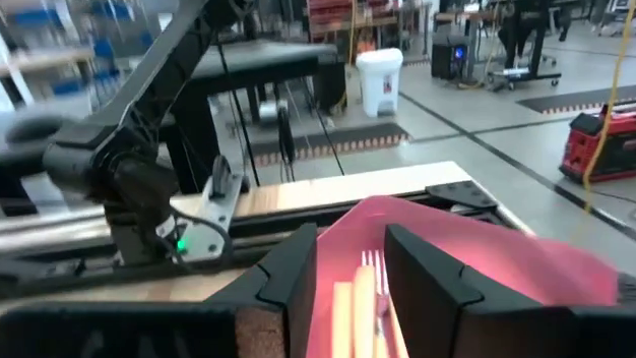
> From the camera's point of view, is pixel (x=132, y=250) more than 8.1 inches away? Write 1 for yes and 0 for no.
1
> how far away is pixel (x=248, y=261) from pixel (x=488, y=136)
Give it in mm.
About 2881 millimeters.
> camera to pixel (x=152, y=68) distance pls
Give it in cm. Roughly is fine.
About 32 centimeters.
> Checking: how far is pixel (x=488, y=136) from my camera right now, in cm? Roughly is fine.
About 276 centimeters.
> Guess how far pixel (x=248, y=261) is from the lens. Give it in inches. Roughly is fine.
About 14 inches.
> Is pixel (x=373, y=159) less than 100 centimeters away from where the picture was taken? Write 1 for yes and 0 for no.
0
